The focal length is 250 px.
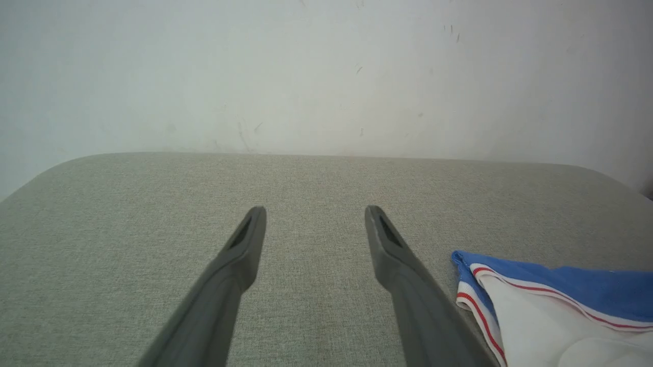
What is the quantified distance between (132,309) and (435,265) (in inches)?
10.39

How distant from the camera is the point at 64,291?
0.662 ft

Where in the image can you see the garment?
[561, 285]

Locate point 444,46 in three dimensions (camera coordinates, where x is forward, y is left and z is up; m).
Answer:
(0.483, -0.231, 0.252)

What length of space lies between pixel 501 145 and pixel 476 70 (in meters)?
0.223

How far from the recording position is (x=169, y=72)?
0.475m

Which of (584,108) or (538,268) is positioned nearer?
(538,268)

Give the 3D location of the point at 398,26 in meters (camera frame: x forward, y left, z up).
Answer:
(0.458, -0.134, 0.274)

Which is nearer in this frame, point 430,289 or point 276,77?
point 430,289

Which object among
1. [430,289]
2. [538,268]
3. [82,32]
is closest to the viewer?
[430,289]

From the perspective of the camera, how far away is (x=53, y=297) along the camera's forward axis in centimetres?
19.7

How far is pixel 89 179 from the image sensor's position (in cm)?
34.2

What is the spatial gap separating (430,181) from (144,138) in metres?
0.588

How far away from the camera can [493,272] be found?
0.711 feet

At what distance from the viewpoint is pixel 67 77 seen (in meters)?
0.463

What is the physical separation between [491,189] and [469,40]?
0.305 metres

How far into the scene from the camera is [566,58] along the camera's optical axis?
0.511 m

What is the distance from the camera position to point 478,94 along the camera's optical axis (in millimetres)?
544
